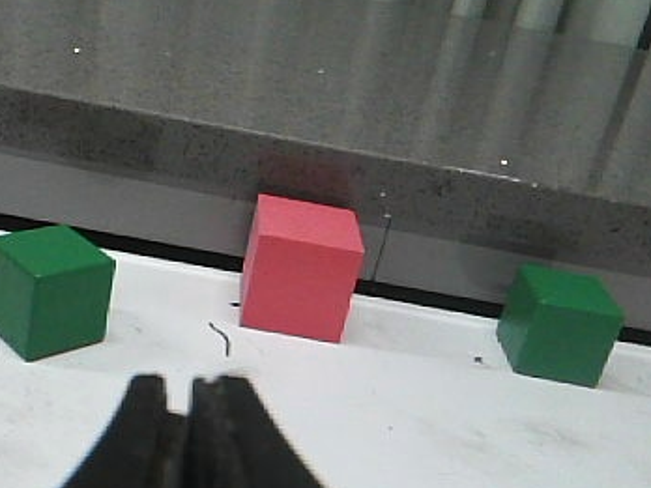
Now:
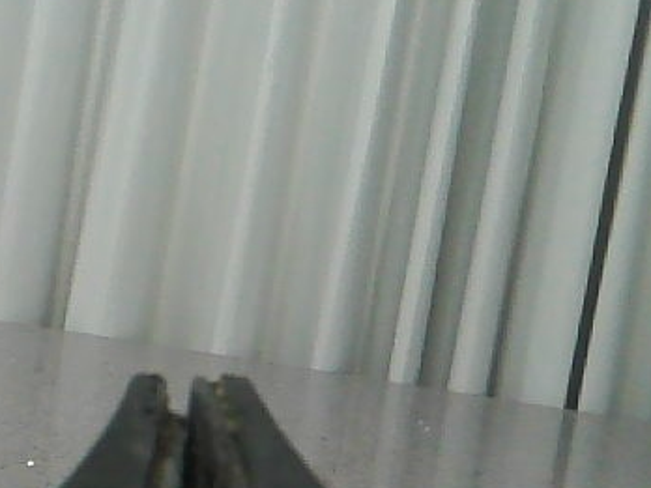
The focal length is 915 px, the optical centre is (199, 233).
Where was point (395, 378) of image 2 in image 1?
[459, 11]
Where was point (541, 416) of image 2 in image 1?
[611, 52]
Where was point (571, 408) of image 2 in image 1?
[643, 48]
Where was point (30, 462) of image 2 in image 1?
[76, 49]
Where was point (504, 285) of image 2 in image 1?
out of view
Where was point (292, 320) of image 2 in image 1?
out of view
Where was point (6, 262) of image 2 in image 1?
out of view
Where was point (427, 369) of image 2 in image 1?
[493, 4]
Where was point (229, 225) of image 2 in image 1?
out of view
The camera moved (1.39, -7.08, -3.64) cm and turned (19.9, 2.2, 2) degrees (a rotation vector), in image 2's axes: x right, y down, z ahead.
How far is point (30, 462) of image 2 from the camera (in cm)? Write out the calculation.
In image 1: (76, 49)
Lens distortion: small
Corrected for the turn = (76, 49) rotated by (-19.9, -2.2, -2) degrees = (40, 375)
Disparity in y = 375 − 462 = -87 px
Pixels from centre = 375 − 233 = 142 px
Depth = (focal length × move down − pixels from centre × move ahead) ÷ disparity = (915 × (-7.08) − 142 × (-3.64)) ÷ (-87) = (-6478.2 − (-516.88)) ÷ (-87) = -5961.32 ÷ (-87) = 68.5 cm
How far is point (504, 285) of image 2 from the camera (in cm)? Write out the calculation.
In image 1: out of view, so can't triangulate
Depth ≈ 122.2 cm
